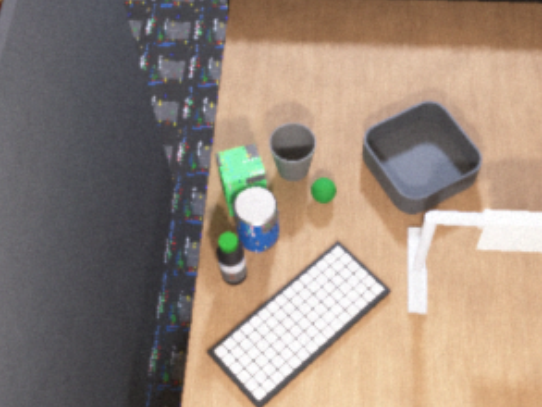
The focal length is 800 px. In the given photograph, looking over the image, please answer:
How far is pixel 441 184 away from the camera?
1.471m

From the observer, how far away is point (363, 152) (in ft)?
4.876

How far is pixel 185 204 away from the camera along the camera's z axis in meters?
2.454

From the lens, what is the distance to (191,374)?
131.6 centimetres

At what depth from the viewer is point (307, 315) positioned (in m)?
1.340

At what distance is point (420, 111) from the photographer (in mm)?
1519

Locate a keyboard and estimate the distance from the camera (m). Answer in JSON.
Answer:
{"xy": [298, 324], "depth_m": 1.334}

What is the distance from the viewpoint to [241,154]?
138.4 centimetres

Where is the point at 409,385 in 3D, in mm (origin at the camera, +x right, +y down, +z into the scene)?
(226, 296, 1291)

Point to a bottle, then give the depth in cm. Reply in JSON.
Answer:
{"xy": [232, 259], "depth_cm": 130.8}

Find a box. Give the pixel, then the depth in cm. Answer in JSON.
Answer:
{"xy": [239, 172], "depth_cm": 136.6}

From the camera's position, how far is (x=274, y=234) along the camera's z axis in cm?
138.7

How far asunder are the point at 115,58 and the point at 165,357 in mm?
875

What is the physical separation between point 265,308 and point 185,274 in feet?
3.325

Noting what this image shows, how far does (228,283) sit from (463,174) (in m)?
0.479

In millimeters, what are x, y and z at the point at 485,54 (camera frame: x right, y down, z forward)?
(434, -301, 1618)

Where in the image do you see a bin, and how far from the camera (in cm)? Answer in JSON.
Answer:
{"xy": [420, 156], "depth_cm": 150.2}
